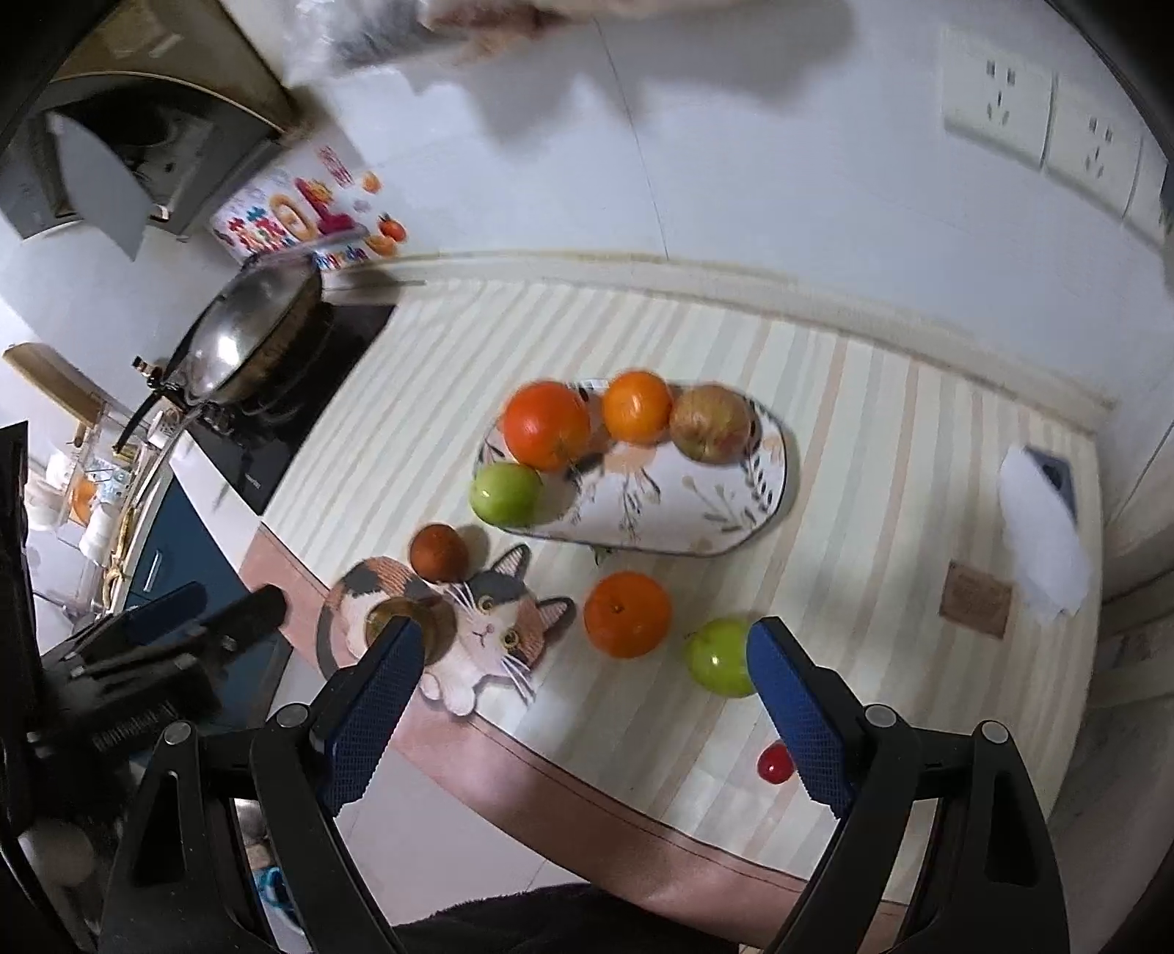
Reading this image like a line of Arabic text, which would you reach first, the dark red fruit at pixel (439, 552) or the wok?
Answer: the dark red fruit
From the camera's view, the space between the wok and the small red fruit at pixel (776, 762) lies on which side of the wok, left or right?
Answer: right
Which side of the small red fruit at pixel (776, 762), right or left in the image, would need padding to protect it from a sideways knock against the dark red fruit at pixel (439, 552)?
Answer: left
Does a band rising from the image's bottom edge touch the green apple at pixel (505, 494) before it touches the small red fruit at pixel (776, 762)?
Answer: no
